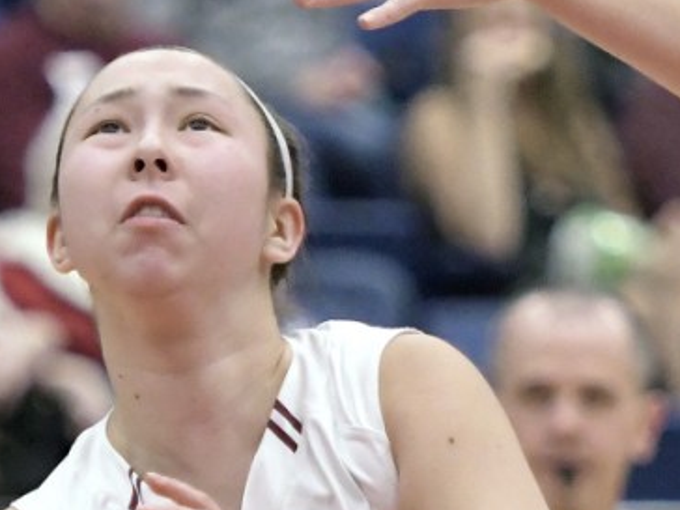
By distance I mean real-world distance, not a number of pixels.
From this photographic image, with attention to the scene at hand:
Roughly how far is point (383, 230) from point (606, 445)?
5542 mm

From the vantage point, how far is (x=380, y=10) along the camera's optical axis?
19.0 feet

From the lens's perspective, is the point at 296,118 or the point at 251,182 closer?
the point at 251,182

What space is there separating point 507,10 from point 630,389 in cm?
570

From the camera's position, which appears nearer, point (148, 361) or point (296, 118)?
point (148, 361)

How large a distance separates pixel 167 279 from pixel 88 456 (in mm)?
442

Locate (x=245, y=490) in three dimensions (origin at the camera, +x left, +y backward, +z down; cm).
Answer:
(12, -648, 29)

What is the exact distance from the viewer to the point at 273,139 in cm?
676

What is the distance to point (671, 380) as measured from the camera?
51.5 feet

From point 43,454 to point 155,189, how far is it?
21.7ft

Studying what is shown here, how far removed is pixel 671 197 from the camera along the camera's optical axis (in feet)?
56.4

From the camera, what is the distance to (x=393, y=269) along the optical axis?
51.9 ft

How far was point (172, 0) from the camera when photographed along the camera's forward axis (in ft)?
57.0

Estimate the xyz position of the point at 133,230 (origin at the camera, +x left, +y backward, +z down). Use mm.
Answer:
(252, -6351, -30)

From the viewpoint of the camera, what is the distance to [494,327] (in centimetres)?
1508

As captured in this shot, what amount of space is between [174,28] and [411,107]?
94cm

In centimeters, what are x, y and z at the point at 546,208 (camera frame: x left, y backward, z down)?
(-66, -1655, -15)

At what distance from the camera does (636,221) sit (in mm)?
16543

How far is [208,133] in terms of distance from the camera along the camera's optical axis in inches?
257

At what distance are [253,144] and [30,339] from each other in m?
6.95

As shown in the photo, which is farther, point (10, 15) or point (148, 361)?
point (10, 15)
